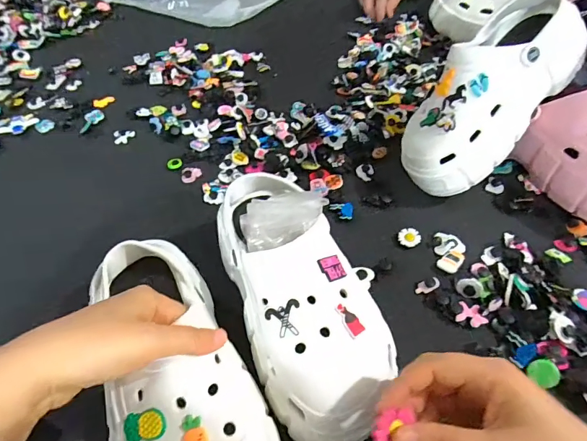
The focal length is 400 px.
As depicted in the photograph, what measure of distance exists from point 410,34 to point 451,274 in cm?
51.7

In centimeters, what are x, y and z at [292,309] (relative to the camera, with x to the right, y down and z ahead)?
(-0.1, 6.7, 30.5)

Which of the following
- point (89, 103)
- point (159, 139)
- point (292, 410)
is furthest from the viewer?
point (89, 103)

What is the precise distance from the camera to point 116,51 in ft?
2.510

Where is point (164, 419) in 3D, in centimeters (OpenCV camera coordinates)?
(-8.6, 13.2, 26.9)

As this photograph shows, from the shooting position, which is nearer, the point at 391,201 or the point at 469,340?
the point at 469,340

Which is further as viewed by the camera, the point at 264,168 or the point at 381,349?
the point at 264,168

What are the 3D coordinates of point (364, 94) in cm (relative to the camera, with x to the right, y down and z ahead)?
(11.1, -19.6, 62.7)

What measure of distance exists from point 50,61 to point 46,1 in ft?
0.837

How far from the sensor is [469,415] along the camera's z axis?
263 millimetres

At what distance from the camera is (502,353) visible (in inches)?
14.46

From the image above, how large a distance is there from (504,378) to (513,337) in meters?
0.159

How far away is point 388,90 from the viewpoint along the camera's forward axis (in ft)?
2.046

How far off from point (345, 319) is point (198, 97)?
0.470 meters

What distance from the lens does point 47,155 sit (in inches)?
22.68

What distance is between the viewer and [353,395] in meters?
0.285

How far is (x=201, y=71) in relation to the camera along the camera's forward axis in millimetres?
685

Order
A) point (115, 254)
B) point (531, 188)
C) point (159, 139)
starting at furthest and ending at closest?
1. point (159, 139)
2. point (531, 188)
3. point (115, 254)

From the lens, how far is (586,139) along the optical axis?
430 millimetres

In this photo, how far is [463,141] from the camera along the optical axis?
438mm

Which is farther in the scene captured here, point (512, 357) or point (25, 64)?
point (25, 64)

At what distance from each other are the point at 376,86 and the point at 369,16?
0.237m

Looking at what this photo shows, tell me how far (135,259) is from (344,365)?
21.0cm
